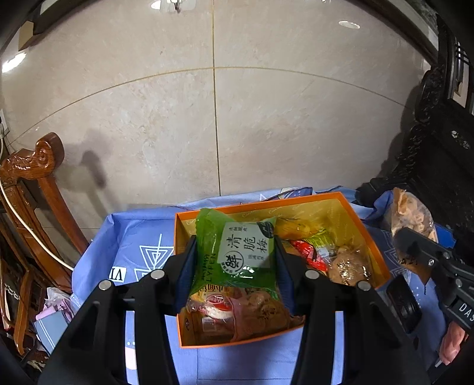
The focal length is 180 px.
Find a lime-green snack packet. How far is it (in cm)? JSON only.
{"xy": [236, 254], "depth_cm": 9.2}
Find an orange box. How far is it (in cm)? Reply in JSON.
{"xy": [329, 207], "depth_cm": 37.0}
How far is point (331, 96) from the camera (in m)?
0.292
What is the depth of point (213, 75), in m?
0.256
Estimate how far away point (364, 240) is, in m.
0.274
